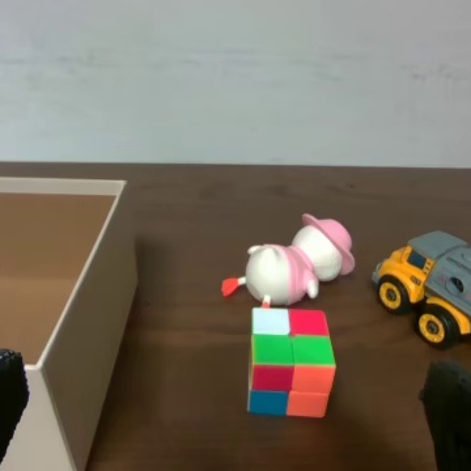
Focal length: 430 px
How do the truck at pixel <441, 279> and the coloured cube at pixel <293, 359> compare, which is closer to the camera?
coloured cube
